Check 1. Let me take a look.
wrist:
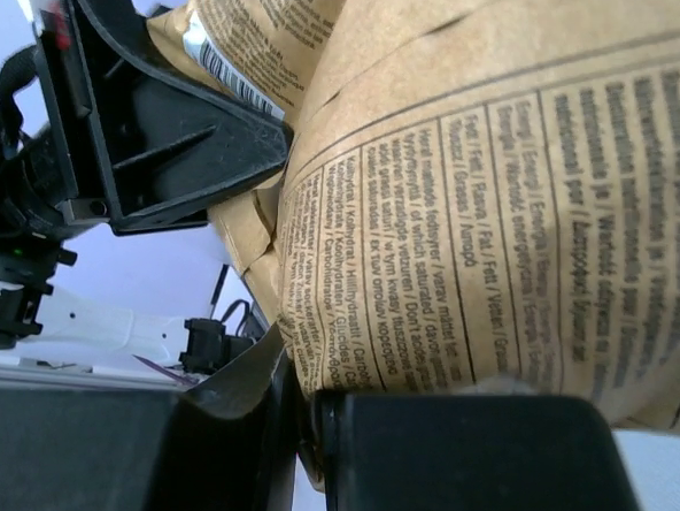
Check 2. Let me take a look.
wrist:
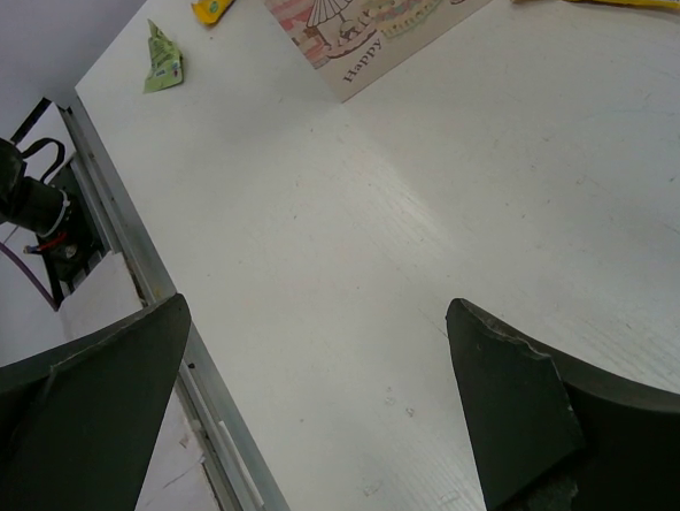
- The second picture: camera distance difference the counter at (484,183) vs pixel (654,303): 75 millimeters
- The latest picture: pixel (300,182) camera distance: 406 millimeters
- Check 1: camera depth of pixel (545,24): 76 millimeters
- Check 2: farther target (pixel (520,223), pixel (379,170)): pixel (379,170)
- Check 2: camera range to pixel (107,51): 736 millimeters
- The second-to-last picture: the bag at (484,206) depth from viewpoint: 77 millimeters
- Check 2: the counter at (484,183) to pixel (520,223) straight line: 40 millimeters
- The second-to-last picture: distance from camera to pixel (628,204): 71 millimeters
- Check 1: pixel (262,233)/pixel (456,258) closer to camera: pixel (456,258)
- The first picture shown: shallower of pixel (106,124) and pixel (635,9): pixel (635,9)
